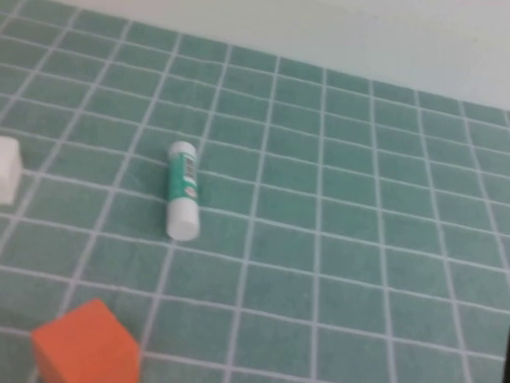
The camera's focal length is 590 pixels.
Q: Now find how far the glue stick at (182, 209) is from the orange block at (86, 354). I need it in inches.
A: 5.2
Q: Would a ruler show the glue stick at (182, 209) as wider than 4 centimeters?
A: No.
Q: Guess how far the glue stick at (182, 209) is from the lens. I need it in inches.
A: 15.7
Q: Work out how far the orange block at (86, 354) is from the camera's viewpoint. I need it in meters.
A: 0.287
